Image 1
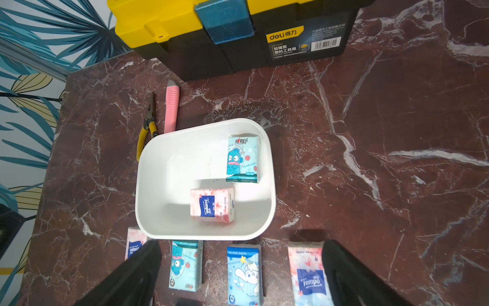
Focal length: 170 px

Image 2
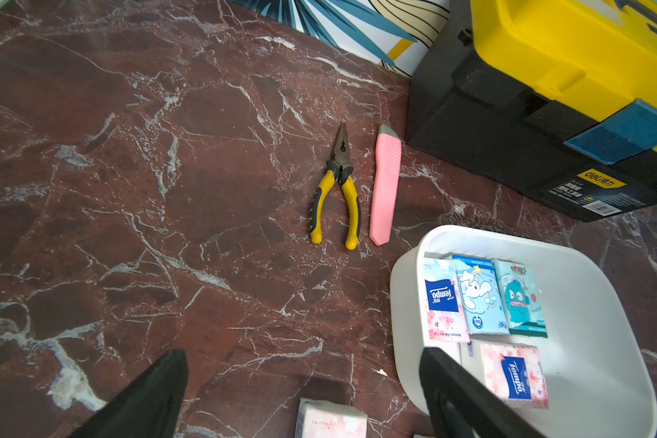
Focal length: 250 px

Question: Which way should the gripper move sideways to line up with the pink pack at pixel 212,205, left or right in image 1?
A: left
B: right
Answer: A

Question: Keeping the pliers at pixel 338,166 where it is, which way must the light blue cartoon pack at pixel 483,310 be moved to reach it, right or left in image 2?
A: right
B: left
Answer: B

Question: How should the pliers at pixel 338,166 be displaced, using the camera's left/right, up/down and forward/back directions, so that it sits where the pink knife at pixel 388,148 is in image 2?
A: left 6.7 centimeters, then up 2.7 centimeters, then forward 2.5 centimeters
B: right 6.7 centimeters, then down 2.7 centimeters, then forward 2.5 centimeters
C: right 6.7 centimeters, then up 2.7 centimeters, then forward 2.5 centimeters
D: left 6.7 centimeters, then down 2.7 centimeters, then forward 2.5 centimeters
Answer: C

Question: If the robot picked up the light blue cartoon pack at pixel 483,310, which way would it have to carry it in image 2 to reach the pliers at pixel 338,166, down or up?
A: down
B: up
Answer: B

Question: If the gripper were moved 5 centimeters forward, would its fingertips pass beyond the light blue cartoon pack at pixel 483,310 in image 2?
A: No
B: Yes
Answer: A

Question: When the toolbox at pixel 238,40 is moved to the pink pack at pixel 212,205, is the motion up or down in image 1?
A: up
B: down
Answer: B

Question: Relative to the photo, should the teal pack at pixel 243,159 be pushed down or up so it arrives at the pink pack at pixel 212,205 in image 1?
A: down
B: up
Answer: A

